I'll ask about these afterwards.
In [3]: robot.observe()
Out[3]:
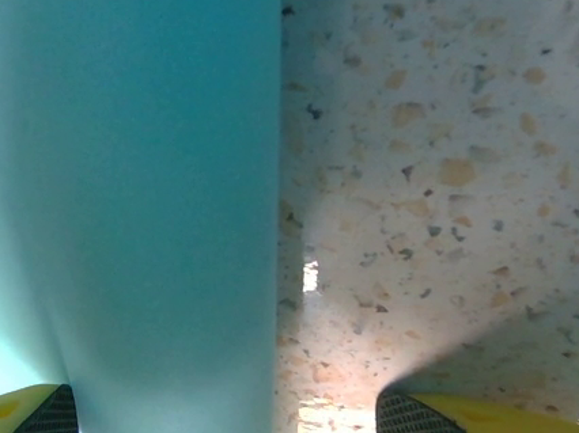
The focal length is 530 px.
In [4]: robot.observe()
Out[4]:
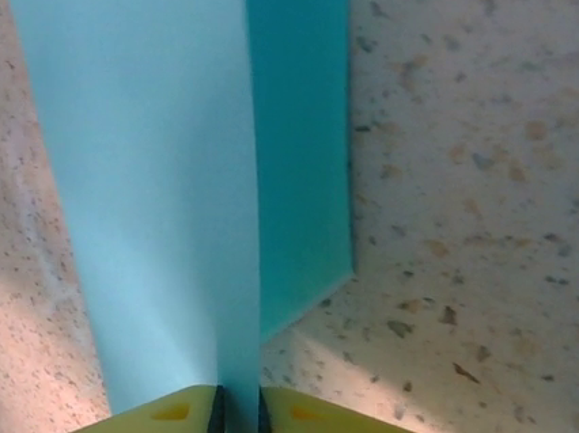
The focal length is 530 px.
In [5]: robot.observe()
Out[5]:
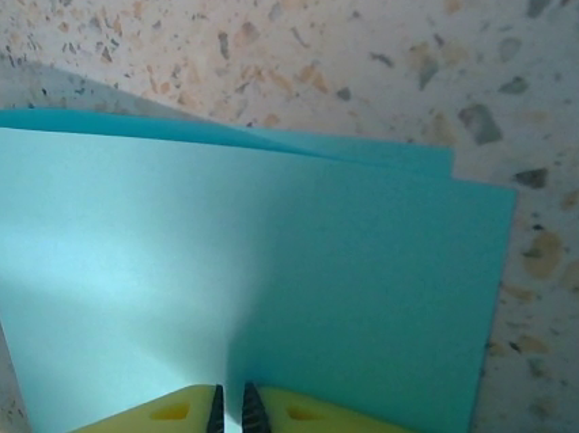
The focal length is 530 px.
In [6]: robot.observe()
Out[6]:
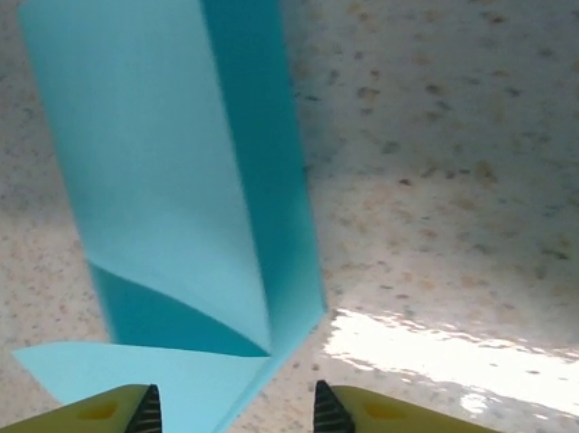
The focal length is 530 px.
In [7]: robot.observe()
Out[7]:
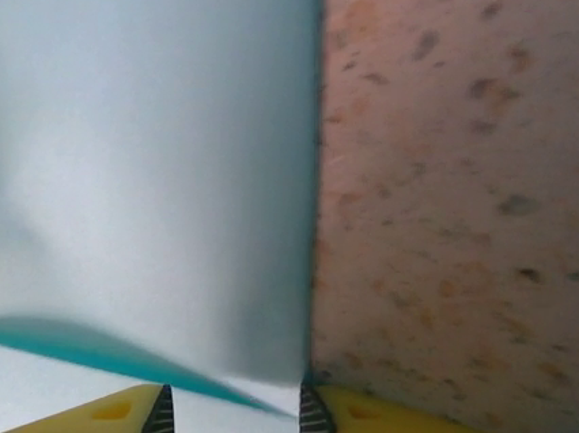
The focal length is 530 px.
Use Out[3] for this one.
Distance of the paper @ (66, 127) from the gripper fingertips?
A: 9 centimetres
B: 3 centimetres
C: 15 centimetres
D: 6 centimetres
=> D: 6 centimetres
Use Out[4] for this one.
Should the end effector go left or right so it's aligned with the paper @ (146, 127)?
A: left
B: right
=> A: left
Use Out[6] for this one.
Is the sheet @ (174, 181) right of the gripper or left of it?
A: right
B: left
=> B: left
